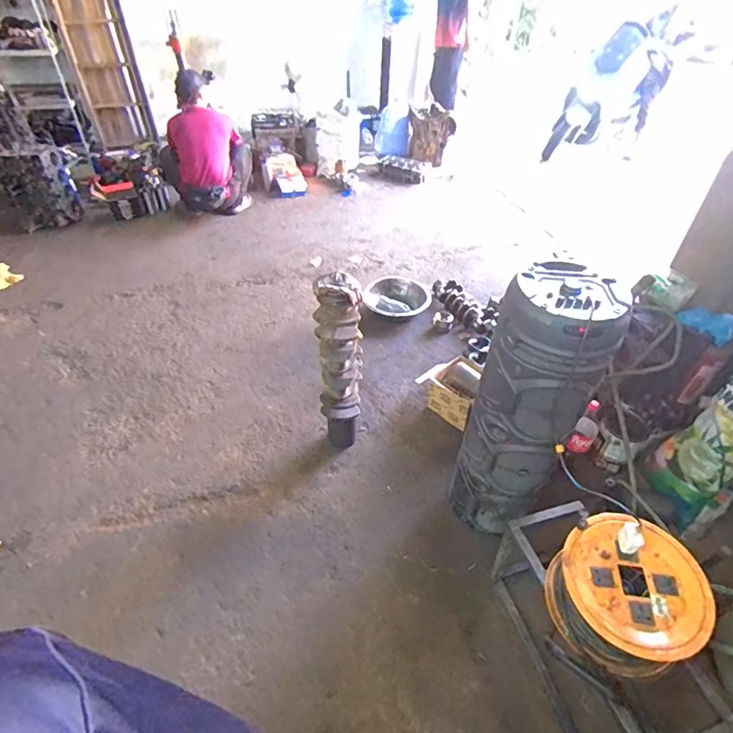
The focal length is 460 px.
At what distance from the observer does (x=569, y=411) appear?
1.104 metres

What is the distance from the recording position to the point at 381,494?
1.653 m

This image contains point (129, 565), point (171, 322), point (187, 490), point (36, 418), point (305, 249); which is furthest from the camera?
point (305, 249)

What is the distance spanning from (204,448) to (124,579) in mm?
495

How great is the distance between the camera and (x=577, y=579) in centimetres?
95.4

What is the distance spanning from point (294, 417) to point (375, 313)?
73.4 cm

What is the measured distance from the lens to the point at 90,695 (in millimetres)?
146

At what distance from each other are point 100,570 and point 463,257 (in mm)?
2352

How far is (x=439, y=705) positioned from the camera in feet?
3.953

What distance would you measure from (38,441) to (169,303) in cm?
85.2

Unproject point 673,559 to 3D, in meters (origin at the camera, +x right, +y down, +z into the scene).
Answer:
(0.651, 0.411, 0.975)

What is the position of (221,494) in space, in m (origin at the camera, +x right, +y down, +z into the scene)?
(-0.513, 0.452, 1.625)

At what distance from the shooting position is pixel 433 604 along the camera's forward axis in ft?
4.533

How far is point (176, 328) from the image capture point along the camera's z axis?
7.255 ft

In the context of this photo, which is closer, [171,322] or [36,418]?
[36,418]

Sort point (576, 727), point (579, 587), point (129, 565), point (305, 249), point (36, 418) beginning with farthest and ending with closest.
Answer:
point (305, 249), point (36, 418), point (129, 565), point (576, 727), point (579, 587)

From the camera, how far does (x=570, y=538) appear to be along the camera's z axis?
1.010 m

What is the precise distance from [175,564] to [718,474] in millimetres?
1717

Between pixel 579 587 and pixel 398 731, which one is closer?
pixel 579 587

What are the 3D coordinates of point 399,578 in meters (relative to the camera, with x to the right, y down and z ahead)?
(0.104, 0.667, 1.444)

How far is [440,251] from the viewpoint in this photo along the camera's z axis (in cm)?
281.9

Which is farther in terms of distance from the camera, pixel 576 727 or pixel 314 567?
pixel 314 567

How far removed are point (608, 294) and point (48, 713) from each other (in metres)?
1.122
